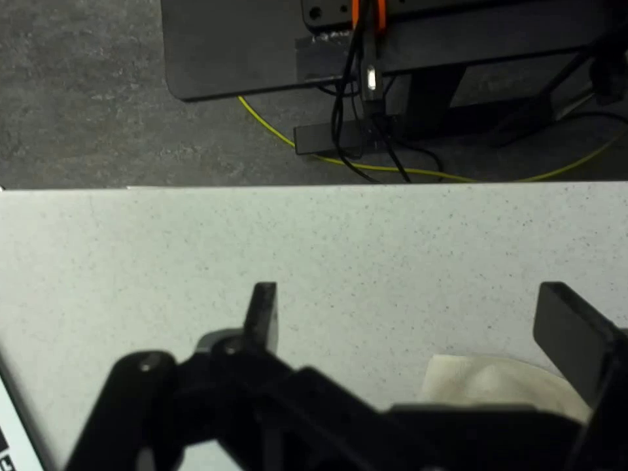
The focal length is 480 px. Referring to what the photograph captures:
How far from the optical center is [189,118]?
137.0 centimetres

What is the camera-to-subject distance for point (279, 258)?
15.93 inches

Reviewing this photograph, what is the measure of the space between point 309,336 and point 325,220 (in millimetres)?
97

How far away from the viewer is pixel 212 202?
415 millimetres

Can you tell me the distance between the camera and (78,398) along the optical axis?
43.3 cm

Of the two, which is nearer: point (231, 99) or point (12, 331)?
point (12, 331)

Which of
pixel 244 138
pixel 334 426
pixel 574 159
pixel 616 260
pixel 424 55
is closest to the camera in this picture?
pixel 334 426

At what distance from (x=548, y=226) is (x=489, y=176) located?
90.7 centimetres

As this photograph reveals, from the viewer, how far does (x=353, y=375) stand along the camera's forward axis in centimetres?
39.2

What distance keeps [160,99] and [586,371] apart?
1430 mm

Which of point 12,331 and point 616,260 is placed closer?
point 616,260

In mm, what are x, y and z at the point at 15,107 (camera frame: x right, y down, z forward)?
(-913, -391, 1465)

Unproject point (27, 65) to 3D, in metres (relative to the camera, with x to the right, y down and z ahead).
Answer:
(-0.873, -0.517, 1.459)

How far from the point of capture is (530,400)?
0.367m

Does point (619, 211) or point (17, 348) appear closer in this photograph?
point (619, 211)

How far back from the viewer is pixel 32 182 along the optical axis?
4.773ft

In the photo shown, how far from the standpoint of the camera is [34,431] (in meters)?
0.440

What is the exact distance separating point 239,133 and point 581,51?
1.043 meters

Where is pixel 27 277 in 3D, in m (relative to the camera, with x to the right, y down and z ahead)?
(-0.264, 0.038, 0.441)

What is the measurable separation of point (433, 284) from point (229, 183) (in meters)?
1.038

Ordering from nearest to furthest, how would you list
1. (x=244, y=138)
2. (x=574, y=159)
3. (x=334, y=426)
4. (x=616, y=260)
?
(x=334, y=426)
(x=616, y=260)
(x=574, y=159)
(x=244, y=138)

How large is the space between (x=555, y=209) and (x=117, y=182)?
1.295 m

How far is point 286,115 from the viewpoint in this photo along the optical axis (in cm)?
132.2
